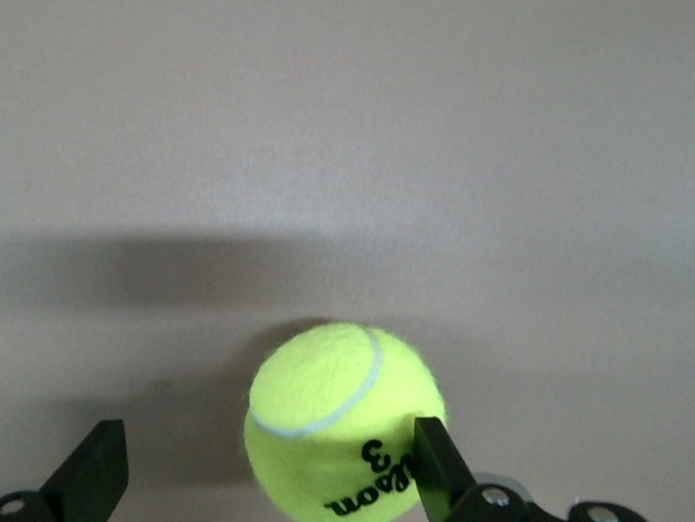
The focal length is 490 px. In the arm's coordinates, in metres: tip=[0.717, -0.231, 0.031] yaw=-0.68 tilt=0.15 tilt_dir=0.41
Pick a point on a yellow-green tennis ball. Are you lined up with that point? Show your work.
Yellow-green tennis ball: at (338, 400)
Spot straight below the gripper: (270, 428)
Error right in the picture: about 0.021 m
Error up in the picture: about 0.013 m
Picture right, in the arm's axes = (cos(yaw), sin(yaw)) = (cos(-0.68), sin(-0.68)) = (0.778, -0.629)
Picture up, in the arm's axes = (-sin(yaw), cos(yaw)) = (0.629, 0.778)
Move = error right * picture right + error up * picture up = 0.021 * (0.778, -0.629) + 0.013 * (0.629, 0.778) = (0.025, -0.003) m
Goal = tip + move = (0.717, -0.231) + (0.025, -0.003) = (0.742, -0.234) m
Length of the move = sqrt(0.025^2 + (-0.003)^2) = 0.025 m
Lined up (within 0.02 m)? 0.025 >= 0.02, so no
